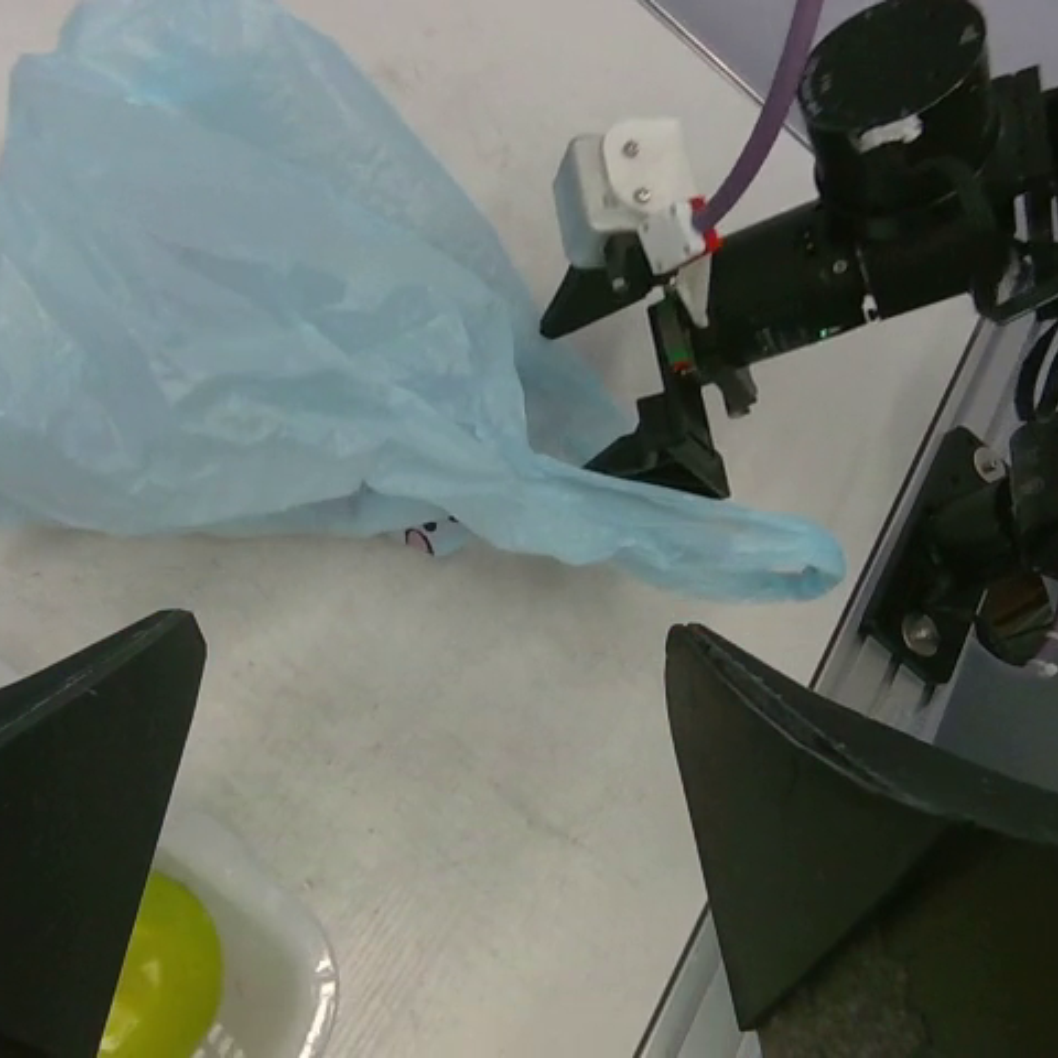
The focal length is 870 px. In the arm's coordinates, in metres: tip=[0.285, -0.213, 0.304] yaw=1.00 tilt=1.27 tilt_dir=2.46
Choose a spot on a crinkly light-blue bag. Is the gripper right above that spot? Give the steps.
Crinkly light-blue bag: pixel (230, 395)
Where the gripper would land: (252, 783)
Gap right in the image ≈ -0.035 m
Gap up in the image ≈ 0.117 m
Image right, in the arm's axes = (cos(yaw), sin(yaw)) = (cos(1.00), sin(1.00)) = (0.540, 0.841)
Image up, in the arm's axes = (-sin(yaw), cos(yaw)) = (-0.841, 0.540)
Move = gap right × image right + gap up × image up = -0.035 × (0.540, 0.841) + 0.117 × (-0.841, 0.540) = (-0.117, 0.034) m
Target = tip + move = (0.285, -0.213) + (-0.117, 0.034) = (0.168, -0.179) m
Length of the move = √((-0.117)² + 0.034²) = 0.122 m
Lined up (within 0.02 m)? 0.122 ≥ 0.02, so no
